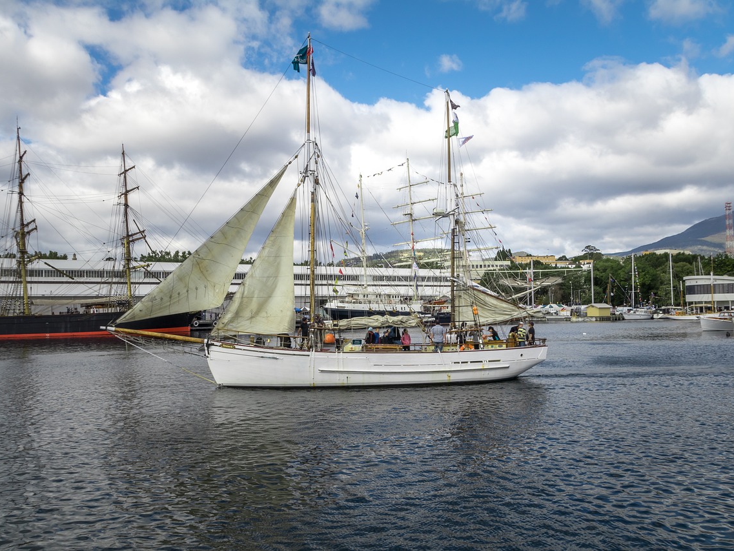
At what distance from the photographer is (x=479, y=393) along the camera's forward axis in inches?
1035

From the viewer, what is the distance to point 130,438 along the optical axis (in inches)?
730

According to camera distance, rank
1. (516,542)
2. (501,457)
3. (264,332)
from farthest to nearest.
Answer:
(264,332) > (501,457) > (516,542)

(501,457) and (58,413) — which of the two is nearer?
(501,457)

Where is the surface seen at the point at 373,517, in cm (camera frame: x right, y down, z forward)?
(15, 543, 1156)

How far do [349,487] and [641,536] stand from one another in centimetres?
668

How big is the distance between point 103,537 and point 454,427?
39.6 feet

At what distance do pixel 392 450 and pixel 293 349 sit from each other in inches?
445

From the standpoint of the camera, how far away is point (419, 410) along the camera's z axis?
72.5ft

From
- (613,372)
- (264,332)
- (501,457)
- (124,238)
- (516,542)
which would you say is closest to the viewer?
(516,542)

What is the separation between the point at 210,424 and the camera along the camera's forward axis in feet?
66.4

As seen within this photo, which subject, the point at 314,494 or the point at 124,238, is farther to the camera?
the point at 124,238

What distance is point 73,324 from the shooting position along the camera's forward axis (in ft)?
244

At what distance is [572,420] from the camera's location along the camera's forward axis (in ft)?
66.1

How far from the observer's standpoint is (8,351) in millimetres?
53555

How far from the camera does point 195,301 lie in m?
24.9

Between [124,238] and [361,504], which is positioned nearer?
[361,504]

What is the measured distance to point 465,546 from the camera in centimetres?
1020

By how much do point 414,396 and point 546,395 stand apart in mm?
6662

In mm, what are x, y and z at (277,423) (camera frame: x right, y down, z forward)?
(-3476, 5774, 20097)

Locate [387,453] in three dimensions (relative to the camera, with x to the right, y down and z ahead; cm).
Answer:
(64, 554, 1600)

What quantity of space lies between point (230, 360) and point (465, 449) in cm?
1456

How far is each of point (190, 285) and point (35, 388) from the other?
13.5 m
